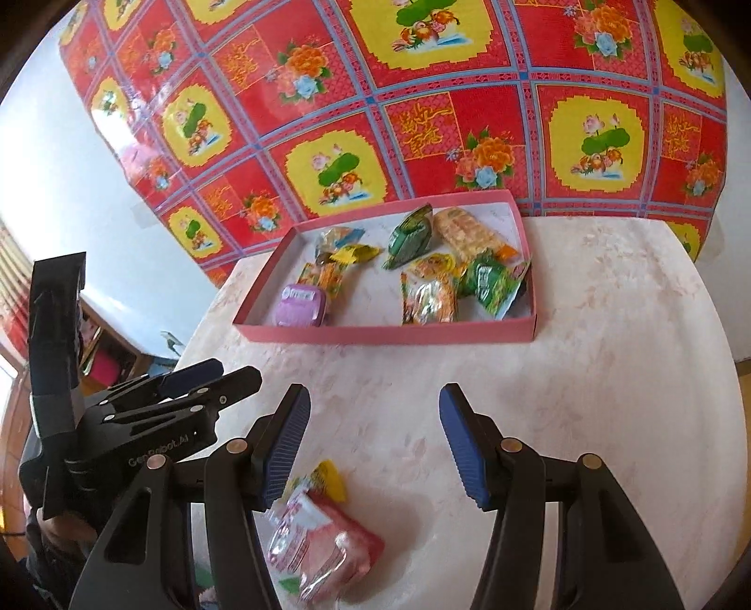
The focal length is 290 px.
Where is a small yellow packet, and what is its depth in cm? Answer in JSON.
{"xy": [353, 253], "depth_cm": 29.1}
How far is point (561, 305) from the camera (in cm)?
19.9
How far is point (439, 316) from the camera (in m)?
0.208
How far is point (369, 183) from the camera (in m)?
0.306
